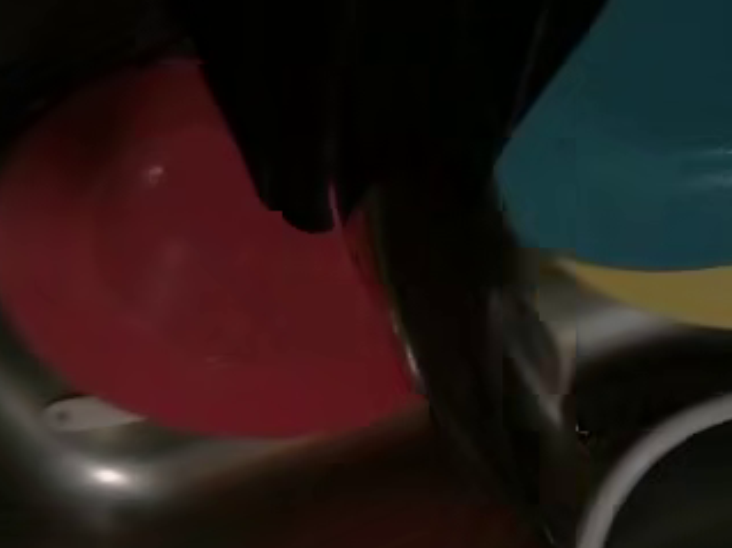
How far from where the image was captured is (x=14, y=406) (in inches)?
16.76

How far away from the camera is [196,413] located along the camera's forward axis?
43.6cm

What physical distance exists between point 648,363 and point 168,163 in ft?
0.75

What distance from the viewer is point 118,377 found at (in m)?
0.42

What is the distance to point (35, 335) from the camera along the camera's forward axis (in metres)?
0.39

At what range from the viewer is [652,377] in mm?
417

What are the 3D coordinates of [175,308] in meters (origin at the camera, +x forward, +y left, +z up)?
(0.408, 0.086, -0.016)

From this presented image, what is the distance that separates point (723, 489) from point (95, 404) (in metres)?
0.29

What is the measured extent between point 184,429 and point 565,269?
214 mm

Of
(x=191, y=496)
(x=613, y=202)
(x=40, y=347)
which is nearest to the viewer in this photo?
(x=613, y=202)

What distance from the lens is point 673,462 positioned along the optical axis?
0.40 meters

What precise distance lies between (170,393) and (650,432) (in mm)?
217

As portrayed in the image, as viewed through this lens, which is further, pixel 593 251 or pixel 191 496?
pixel 191 496

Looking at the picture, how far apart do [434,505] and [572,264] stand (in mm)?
166

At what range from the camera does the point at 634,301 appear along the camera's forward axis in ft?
1.06

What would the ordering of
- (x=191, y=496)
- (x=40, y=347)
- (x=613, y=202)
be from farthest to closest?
(x=191, y=496) → (x=40, y=347) → (x=613, y=202)

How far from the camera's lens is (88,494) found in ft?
1.46

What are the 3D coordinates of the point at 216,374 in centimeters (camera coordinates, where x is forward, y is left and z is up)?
(42.9, 7.1, -4.9)

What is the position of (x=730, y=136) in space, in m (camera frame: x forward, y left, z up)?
(0.311, -0.118, 0.044)

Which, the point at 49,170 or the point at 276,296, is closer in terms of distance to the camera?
the point at 49,170

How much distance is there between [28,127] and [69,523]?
0.20 metres

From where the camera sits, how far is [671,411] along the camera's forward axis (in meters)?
0.40

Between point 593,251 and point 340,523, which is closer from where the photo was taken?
point 593,251
